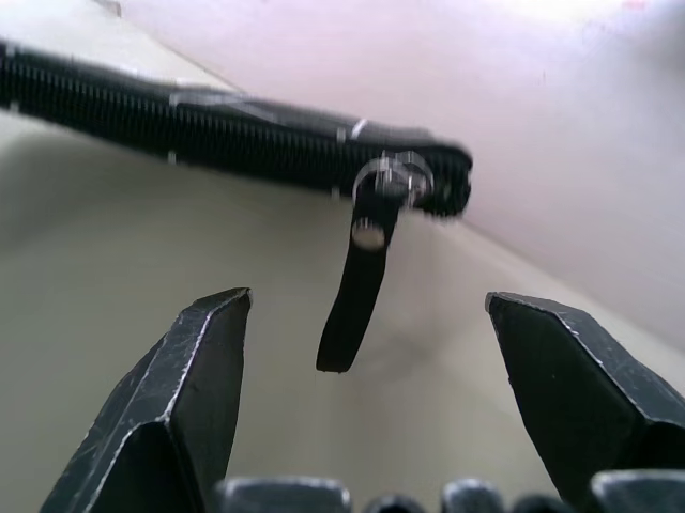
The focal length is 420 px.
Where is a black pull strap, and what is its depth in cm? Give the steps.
Location: (375, 216)
Edge pixels: (331, 371), (381, 195)
Span in the image = √((381 − 331)² + (371 − 195)²) = 183 px
Physical span ≈ 4.5 cm
Depth = focal length × physical span ÷ span in the image = 420 × 4.5 ÷ 183 = 10.3 cm
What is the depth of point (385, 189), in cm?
10.2
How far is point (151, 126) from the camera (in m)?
0.141
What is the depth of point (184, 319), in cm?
7.4
